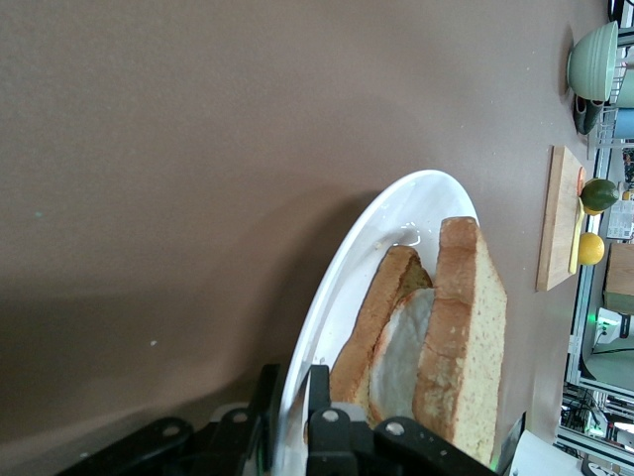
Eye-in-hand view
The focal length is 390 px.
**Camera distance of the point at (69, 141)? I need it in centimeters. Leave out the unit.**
10

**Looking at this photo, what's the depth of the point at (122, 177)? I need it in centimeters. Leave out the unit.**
11

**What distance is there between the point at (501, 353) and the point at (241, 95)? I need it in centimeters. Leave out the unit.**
21

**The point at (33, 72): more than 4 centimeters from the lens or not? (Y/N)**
Y

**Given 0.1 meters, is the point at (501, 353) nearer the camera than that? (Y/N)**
N

